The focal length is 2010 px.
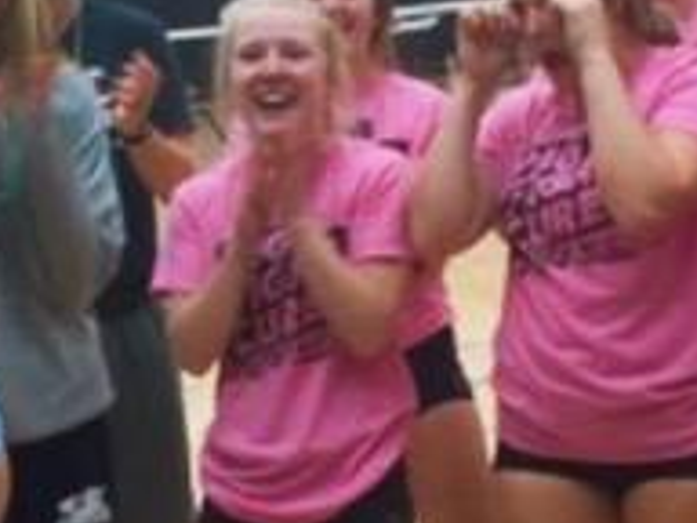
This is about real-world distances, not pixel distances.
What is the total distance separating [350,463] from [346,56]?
882 mm

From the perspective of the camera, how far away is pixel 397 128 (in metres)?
4.11

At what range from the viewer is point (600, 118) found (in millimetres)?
3167

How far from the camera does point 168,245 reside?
353 centimetres

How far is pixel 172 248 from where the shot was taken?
138 inches

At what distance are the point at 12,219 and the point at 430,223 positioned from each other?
0.73 meters

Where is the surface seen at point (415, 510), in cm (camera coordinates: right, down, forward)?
(12, 46, 383)

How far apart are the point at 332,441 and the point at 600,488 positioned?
0.43 meters

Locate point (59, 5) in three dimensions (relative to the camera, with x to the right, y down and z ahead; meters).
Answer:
(-0.57, -0.51, 3.94)

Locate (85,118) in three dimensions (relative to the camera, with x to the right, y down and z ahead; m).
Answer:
(-0.41, -0.22, 3.12)

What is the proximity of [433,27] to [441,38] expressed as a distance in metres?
0.34

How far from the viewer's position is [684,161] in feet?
10.5

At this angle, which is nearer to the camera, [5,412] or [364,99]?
[5,412]

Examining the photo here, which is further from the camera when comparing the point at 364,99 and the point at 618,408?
the point at 364,99

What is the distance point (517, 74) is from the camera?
3461 mm

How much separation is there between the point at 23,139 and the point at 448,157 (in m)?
0.74

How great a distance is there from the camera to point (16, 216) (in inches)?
120

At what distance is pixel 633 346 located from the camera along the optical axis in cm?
326

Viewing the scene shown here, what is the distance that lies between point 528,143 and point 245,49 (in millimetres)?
493

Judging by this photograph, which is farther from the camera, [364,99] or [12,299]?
[364,99]

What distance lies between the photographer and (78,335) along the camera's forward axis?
10.4 feet
